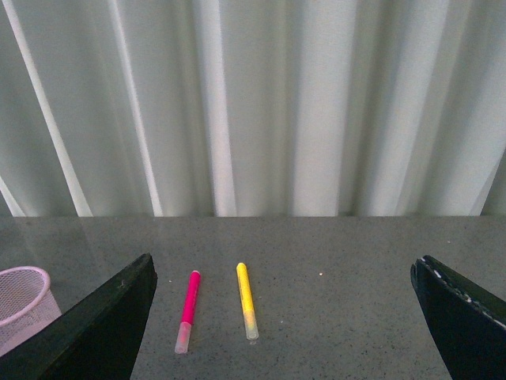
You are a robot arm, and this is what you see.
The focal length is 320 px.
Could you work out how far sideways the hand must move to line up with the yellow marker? 1.3 centimetres to the left, roughly.
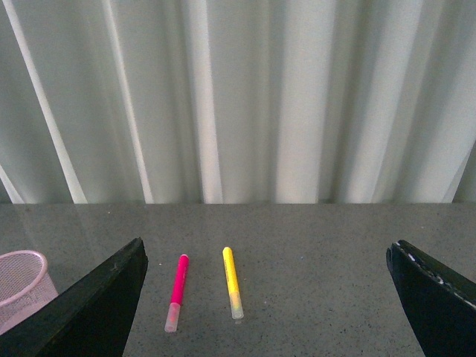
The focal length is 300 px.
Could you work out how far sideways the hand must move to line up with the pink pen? 9.7 centimetres to the left, roughly.
